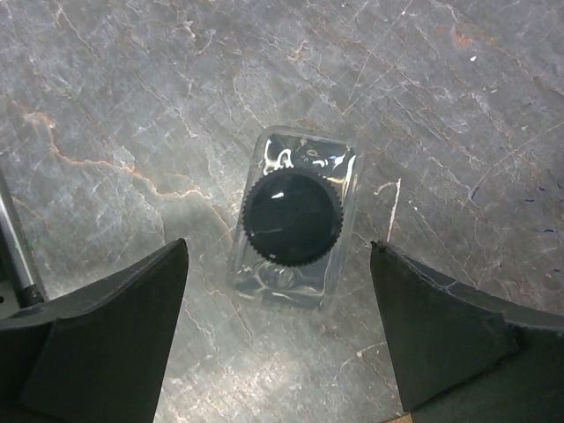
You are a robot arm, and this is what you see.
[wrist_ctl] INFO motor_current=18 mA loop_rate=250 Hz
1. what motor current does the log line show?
18 mA
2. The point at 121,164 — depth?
Depth: 0.320 m.
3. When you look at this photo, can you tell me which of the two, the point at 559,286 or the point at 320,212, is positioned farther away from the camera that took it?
The more distant is the point at 559,286.
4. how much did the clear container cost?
can't tell from the photo
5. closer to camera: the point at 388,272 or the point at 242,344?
The point at 388,272 sits closer.
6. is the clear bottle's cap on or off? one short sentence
The cap is on the bottle.
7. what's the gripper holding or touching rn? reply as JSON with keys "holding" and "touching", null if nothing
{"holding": null, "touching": null}
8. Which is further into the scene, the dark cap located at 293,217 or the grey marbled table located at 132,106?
The grey marbled table, I'd say.
